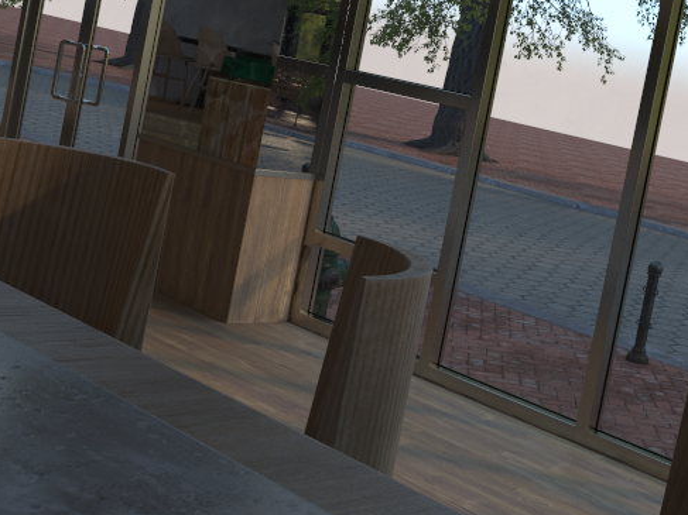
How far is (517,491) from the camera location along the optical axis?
4.59 meters

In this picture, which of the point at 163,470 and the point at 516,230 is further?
the point at 516,230

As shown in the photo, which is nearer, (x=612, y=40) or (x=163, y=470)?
(x=163, y=470)

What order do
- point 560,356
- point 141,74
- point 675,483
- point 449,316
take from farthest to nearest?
point 141,74, point 449,316, point 560,356, point 675,483

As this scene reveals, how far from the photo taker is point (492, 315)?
18.9ft

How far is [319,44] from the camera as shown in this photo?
6.42m

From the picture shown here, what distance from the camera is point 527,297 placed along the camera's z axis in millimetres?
5603

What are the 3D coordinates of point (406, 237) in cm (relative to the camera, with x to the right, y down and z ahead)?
(30, -9, 620)

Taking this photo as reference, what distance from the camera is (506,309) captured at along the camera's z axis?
5.70 meters

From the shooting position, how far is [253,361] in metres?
5.84

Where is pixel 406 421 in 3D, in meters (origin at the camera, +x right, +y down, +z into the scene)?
(0.26, 0.67, 5.27)

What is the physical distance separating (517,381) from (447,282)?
0.60 m

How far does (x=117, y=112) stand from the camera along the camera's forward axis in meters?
8.13

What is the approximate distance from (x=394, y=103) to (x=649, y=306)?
6.01 feet

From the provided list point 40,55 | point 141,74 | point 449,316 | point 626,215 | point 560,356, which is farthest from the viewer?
point 40,55

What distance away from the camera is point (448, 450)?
4.95 m

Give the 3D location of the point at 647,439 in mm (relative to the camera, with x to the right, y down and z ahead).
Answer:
(1234, 757, 5100)

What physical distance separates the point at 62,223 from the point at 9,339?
6.59 ft

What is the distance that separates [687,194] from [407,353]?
10.3 ft

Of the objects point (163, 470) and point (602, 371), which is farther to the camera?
point (602, 371)

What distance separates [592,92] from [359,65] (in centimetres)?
153

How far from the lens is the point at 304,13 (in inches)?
249

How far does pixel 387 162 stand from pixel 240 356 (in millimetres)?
1189
